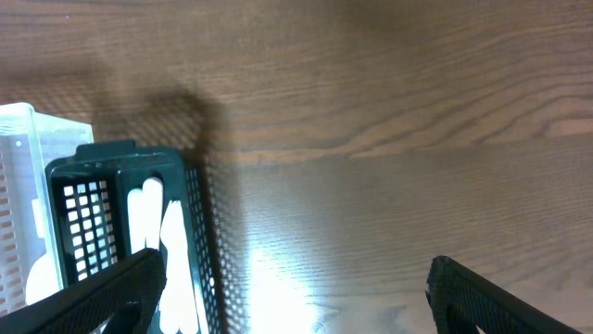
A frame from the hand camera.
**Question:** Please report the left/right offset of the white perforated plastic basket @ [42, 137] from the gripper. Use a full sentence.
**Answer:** Relative to the jaws, the side-to-side position of the white perforated plastic basket is 0.231 metres to the left.

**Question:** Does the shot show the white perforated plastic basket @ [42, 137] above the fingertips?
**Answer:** Yes.

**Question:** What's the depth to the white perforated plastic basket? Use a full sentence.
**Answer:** The white perforated plastic basket appears at a camera distance of 0.271 metres.

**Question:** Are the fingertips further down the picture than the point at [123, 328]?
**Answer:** No.

